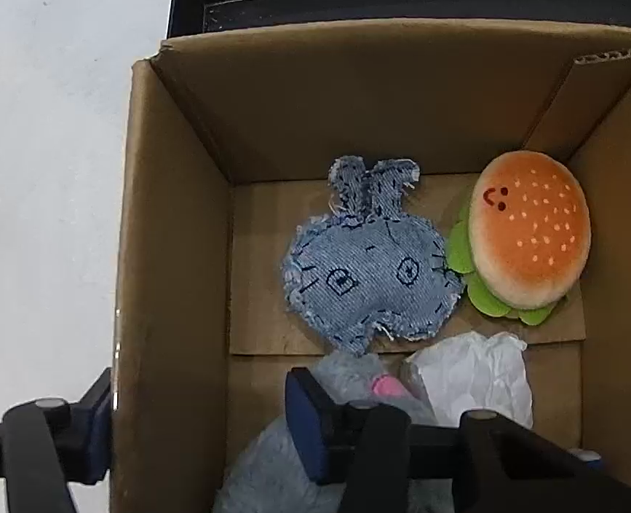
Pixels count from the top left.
### Does the gap between the lens and the surface at (601, 253) exceed 10 centimeters?
yes

### Is the surface at (215, 393) nearer the camera than the surface at (139, 299), or is it the reverse?
the surface at (139, 299)

### How far from the camera would you say the surface at (597, 406) is?
17.2 centimeters

### Depth of the surface at (375, 492) from the viewer?
7.3 centimeters

### How far off is the surface at (600, 108) from whoever took this picture?
15.3 centimeters

